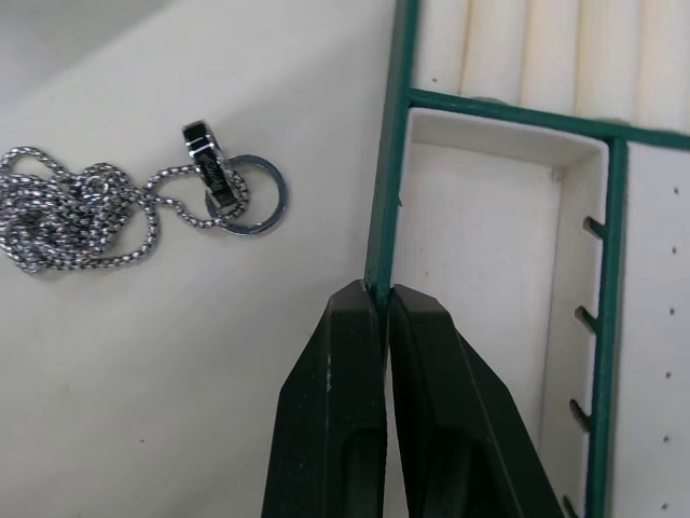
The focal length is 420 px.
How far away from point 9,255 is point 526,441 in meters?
0.124

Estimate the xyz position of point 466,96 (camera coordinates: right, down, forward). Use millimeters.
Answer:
(30, -40, 103)

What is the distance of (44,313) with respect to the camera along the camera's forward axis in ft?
0.357

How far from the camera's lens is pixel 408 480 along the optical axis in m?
0.072

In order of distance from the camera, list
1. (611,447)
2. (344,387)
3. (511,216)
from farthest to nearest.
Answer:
(511,216) > (611,447) > (344,387)

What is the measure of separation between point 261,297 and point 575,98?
0.099 m

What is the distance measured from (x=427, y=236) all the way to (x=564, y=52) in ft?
0.199

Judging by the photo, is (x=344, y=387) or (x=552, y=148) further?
(x=552, y=148)

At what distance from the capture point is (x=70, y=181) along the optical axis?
0.110 meters

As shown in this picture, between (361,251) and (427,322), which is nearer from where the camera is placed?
(427,322)

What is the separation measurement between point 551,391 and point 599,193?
5.2 centimetres

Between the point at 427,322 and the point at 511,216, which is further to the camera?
the point at 511,216

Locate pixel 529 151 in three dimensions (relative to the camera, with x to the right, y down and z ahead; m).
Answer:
(0.049, -0.028, 0.110)

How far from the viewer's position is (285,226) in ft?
0.372

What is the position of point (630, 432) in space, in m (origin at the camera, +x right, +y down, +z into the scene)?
(0.065, 0.040, 0.095)

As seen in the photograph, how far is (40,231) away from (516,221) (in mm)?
127

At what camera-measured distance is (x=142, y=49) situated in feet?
0.378

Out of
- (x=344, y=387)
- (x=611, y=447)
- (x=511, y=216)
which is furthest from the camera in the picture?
(x=511, y=216)

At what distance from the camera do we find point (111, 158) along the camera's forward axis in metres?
0.113

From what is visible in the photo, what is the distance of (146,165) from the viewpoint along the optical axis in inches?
4.43

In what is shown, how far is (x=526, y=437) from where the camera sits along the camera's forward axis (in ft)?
0.203

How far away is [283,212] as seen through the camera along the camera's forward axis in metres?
0.113
